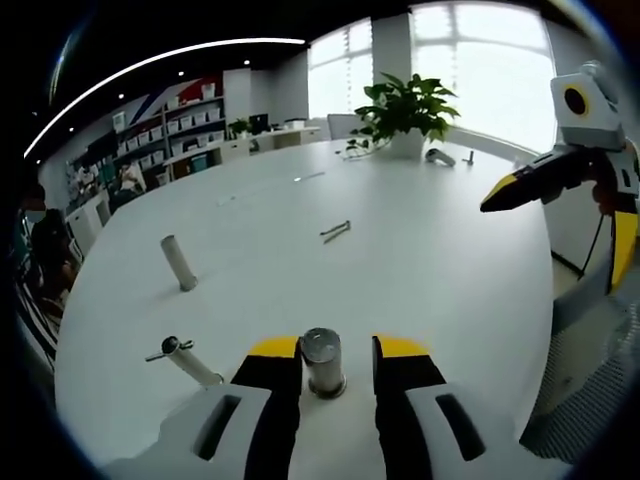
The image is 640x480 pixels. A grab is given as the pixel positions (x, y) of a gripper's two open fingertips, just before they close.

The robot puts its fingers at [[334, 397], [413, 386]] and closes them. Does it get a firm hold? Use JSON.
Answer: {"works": false, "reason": "finger_hits_object"}

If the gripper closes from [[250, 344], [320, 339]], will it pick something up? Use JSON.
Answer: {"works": false, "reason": "slips"}

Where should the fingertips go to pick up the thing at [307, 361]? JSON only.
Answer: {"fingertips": [[287, 372], [362, 364]]}

